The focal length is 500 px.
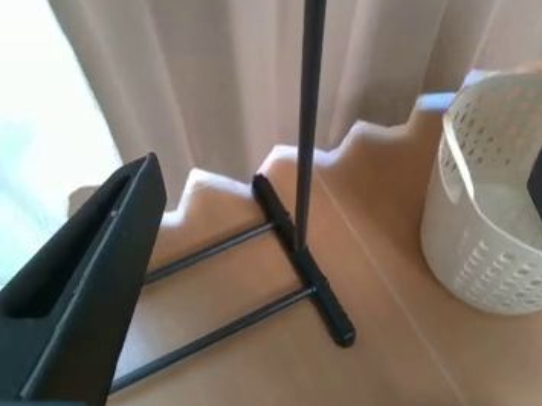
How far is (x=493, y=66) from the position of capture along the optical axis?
49.52 inches

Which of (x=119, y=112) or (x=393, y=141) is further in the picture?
(x=393, y=141)

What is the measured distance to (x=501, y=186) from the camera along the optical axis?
1072mm

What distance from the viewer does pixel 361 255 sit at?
1.031m

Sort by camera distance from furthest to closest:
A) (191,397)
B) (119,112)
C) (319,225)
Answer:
(319,225) > (191,397) > (119,112)

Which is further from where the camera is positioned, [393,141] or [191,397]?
[393,141]

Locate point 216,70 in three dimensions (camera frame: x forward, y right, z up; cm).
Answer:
(82.9, -8.8, 21.8)

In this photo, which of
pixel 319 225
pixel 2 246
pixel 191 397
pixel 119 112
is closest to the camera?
pixel 2 246

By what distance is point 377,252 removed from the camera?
1032 millimetres

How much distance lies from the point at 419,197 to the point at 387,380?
0.411 meters

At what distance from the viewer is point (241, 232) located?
41.50 inches

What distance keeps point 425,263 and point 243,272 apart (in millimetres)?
373

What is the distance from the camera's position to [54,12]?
569 mm

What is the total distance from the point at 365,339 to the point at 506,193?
0.464 meters

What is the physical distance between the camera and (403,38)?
95.5cm

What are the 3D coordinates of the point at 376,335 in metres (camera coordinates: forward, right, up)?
(0.942, 0.202, -0.250)

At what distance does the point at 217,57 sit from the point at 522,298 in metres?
0.653

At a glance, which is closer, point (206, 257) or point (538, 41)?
point (206, 257)

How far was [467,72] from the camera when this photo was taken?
1.207 m

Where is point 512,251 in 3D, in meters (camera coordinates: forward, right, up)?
(0.682, 0.342, -0.068)

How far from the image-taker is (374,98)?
1105 millimetres

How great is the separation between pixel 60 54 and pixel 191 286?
545 mm

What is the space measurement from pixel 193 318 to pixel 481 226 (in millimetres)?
556
